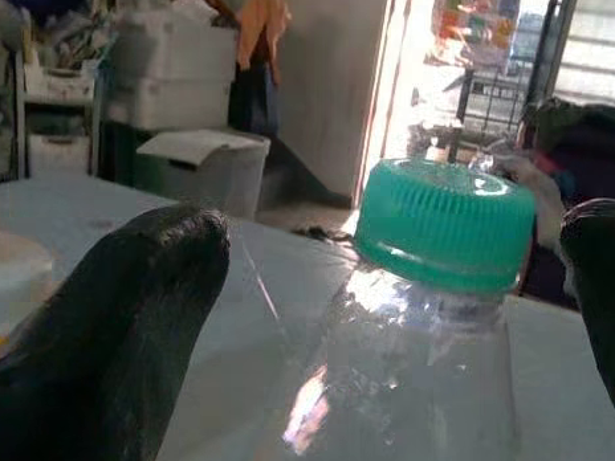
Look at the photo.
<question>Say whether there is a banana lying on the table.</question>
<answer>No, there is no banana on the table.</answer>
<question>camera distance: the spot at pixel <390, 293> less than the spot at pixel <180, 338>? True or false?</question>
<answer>false</answer>
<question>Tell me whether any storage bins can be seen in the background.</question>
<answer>Yes, there are some.</answer>
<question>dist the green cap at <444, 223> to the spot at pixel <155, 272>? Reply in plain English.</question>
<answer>It's about 4.3 cm.</answer>
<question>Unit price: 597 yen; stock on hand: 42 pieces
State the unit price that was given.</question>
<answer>597 yen</answer>
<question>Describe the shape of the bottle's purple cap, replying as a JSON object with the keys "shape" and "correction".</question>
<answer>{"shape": "round with ridged sides", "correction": "The cap is green, not purple."}</answer>
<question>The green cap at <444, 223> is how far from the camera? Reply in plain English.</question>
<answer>Maybe 8.4 cm.</answer>
